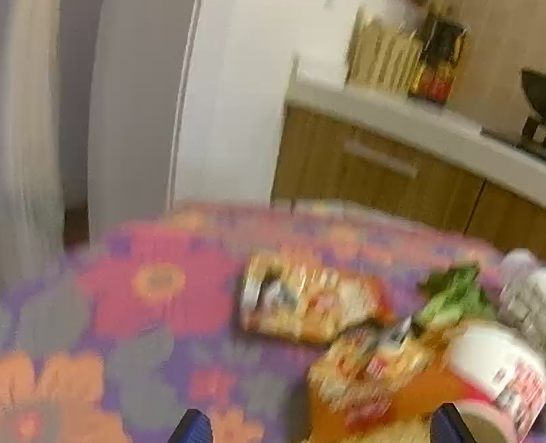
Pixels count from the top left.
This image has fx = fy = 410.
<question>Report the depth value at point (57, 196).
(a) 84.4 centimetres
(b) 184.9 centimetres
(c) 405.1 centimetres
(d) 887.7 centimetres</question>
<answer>a</answer>
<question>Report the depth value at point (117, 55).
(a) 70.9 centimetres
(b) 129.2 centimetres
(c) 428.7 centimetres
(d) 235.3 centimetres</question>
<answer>a</answer>
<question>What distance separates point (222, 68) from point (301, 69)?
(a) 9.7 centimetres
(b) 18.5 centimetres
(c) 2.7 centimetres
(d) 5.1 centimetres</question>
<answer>b</answer>
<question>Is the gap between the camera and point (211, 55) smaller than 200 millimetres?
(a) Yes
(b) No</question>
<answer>b</answer>
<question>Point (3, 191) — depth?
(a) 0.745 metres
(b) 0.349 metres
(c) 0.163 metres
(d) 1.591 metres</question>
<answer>a</answer>
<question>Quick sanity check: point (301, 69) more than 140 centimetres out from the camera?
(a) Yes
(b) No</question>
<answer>b</answer>
